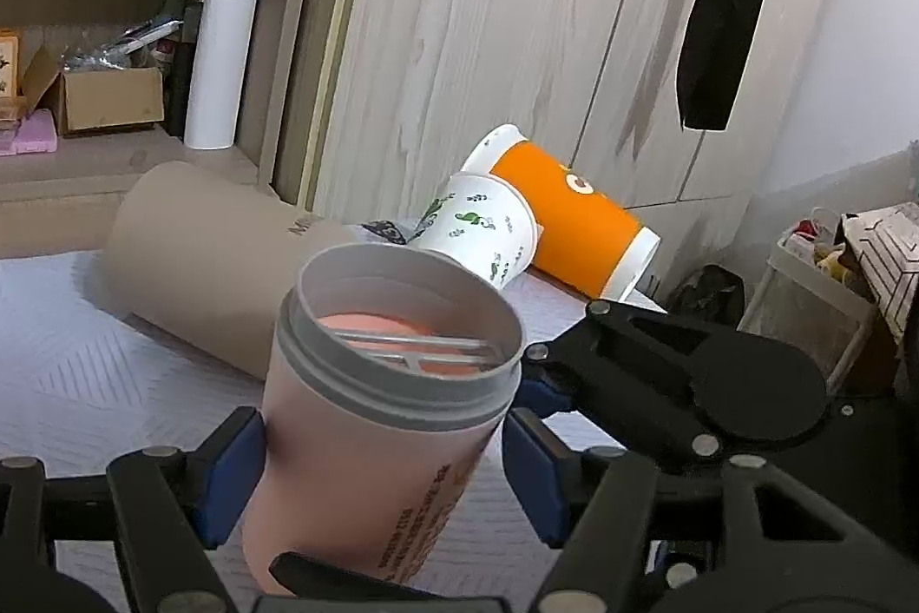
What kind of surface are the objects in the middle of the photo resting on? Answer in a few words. A pale, textured cloth-like surface
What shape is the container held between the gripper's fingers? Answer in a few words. A cylinder with an open top
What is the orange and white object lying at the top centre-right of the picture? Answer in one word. Cup
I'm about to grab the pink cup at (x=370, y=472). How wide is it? 5 cm
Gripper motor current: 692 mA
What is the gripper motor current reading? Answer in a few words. 692 mA
